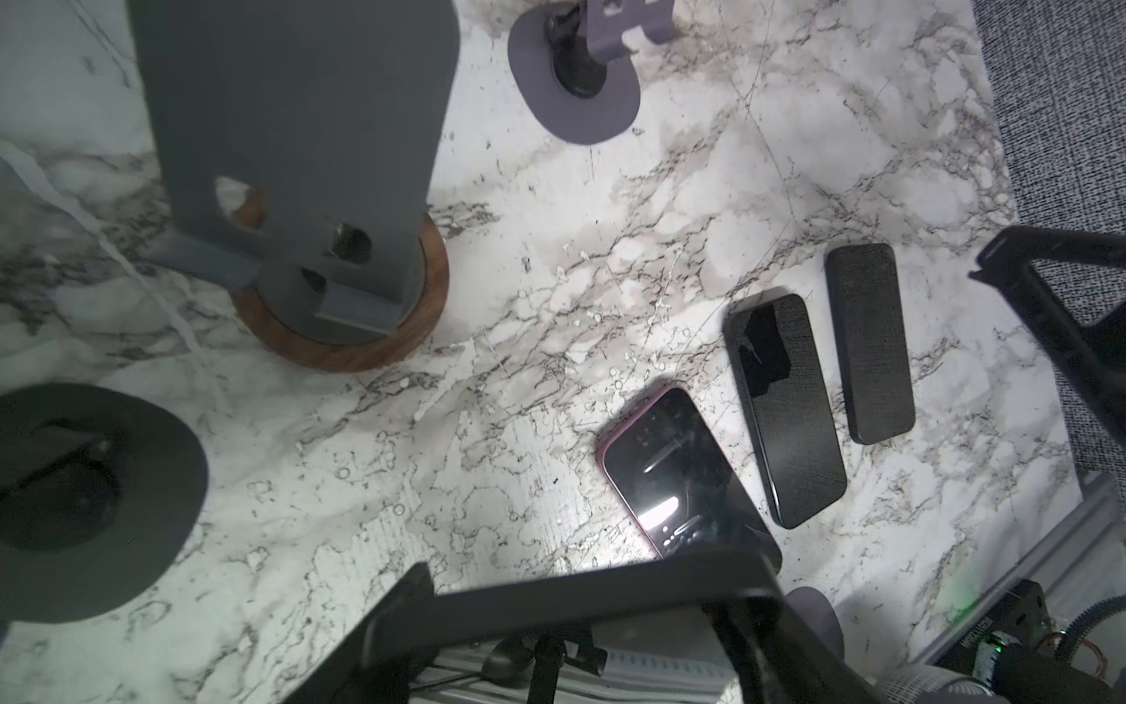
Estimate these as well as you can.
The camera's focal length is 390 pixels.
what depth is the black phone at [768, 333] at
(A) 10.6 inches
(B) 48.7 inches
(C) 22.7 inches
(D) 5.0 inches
(A) 10.6 inches
